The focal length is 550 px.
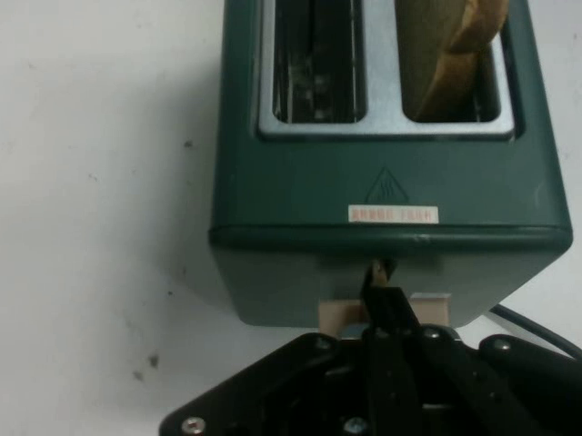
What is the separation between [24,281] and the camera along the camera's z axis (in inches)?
13.81

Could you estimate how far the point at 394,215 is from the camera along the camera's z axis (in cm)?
18.9

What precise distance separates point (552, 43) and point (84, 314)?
38.2cm

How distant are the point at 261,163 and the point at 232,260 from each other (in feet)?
0.122

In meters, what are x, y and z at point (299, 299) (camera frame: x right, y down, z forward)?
(0.004, 0.039, 0.259)

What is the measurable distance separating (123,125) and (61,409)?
0.191 metres

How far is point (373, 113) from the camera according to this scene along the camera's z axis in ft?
0.658

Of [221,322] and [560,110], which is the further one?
[560,110]

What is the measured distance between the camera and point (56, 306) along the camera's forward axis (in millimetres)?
345

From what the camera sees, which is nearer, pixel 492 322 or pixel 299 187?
pixel 299 187

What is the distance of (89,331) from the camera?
339mm

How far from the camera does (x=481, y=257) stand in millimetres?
194

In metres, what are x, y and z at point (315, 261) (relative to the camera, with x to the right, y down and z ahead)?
(0.008, 0.016, 0.198)

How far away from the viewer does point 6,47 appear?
417 millimetres

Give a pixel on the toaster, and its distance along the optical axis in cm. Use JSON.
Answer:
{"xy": [381, 190], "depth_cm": 19.2}

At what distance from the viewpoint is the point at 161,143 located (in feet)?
1.270

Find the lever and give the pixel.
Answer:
(339, 319)

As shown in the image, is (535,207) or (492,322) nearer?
(535,207)

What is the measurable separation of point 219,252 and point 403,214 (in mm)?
66
